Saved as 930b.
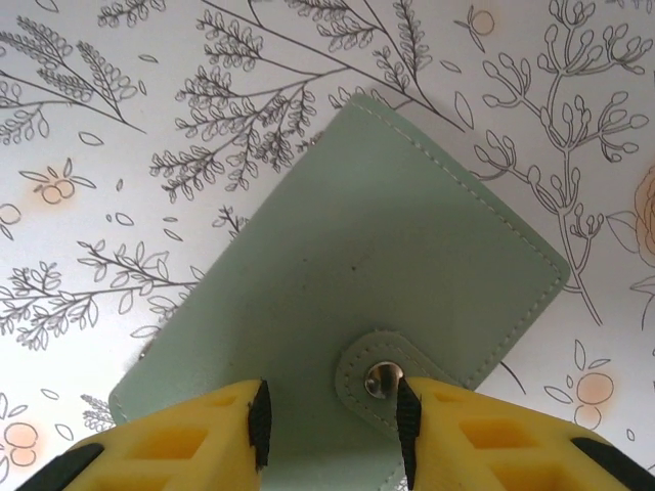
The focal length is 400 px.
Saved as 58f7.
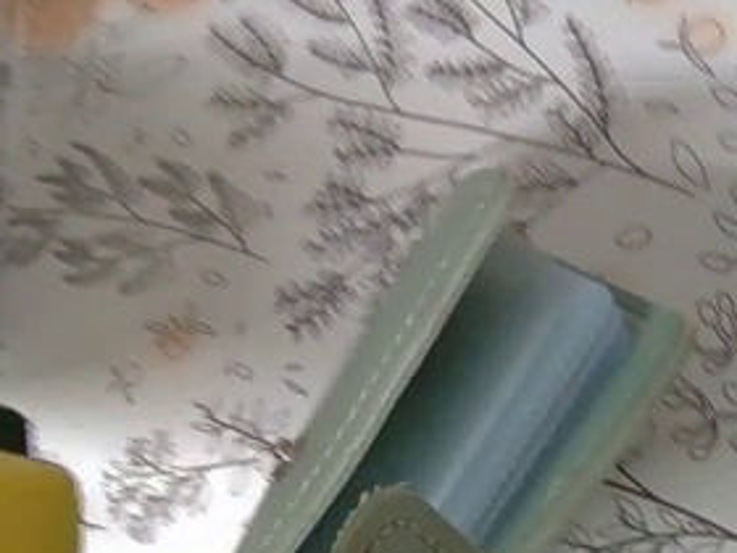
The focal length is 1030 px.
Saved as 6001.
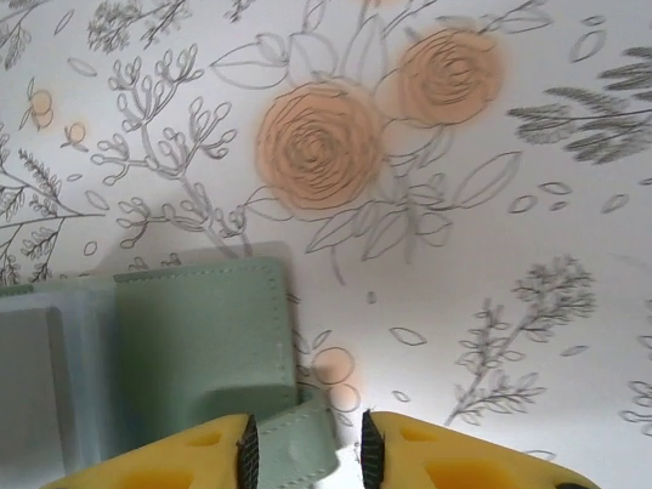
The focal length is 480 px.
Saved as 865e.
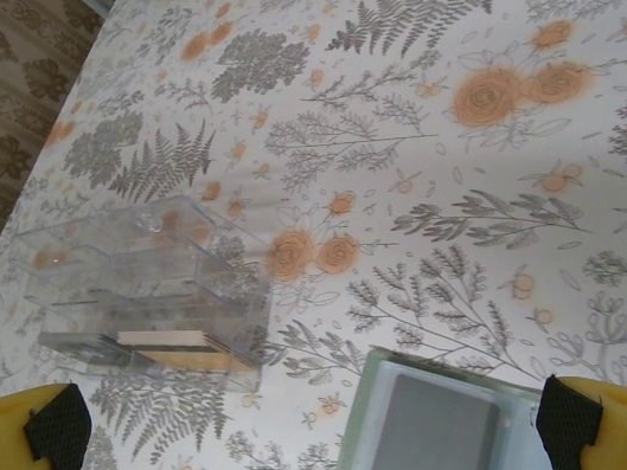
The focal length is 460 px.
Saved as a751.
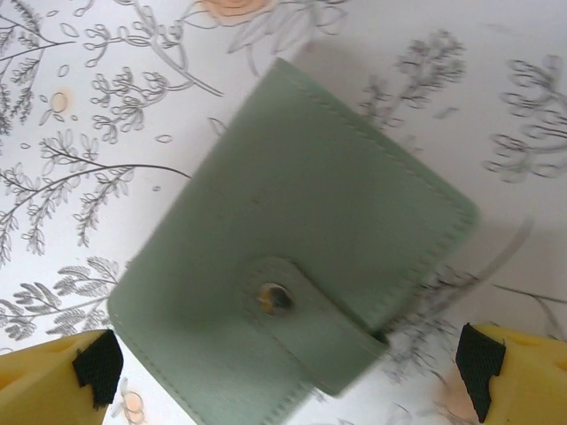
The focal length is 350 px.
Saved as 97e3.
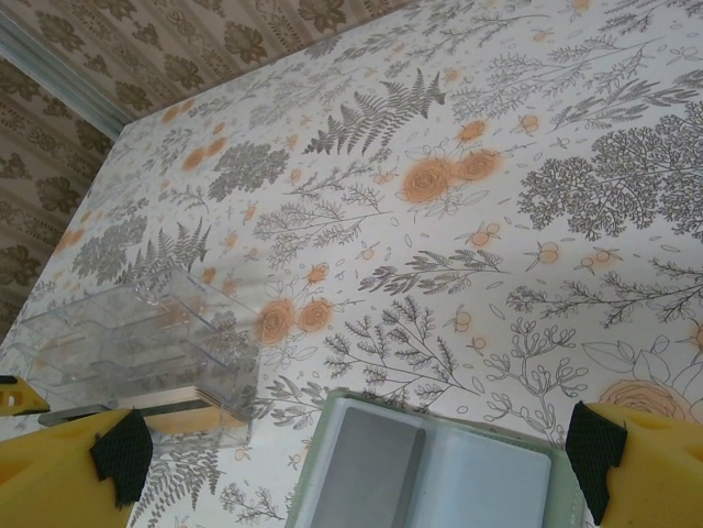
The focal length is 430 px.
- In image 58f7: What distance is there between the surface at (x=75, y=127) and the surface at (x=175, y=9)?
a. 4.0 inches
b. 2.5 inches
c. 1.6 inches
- c
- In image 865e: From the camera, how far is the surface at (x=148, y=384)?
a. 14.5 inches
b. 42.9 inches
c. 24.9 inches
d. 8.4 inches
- a
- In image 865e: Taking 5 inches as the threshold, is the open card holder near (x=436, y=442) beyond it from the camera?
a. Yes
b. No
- a
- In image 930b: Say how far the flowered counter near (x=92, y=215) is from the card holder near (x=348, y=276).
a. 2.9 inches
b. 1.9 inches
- a
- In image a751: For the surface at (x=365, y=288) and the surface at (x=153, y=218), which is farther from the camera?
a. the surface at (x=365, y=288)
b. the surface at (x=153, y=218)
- b
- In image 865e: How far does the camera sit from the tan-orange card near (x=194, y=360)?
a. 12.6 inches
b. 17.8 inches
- a
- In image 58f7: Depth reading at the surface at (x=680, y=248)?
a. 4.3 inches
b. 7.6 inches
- b
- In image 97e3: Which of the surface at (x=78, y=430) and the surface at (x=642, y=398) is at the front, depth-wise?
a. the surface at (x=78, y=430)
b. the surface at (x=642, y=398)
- a
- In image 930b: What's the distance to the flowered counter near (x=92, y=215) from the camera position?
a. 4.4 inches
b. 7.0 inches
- a
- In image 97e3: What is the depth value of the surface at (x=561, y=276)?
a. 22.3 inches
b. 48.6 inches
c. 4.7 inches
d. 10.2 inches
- d
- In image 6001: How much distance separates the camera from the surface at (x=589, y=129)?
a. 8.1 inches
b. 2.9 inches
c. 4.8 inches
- c
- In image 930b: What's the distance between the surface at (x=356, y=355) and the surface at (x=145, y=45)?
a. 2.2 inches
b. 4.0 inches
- b
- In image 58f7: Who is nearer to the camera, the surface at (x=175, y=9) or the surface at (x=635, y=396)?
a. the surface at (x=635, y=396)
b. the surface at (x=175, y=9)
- a
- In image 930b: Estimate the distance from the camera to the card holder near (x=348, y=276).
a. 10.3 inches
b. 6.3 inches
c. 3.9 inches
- c
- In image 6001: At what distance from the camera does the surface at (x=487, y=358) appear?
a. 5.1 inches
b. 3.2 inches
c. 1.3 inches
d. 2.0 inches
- a
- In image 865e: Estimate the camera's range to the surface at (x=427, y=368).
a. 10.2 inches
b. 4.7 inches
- a
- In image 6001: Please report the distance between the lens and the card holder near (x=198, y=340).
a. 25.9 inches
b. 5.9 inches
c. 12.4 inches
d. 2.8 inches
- b
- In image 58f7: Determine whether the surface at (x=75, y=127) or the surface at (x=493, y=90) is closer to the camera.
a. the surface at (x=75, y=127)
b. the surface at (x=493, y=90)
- b
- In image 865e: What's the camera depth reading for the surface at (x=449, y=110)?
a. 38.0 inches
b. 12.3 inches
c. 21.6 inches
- b
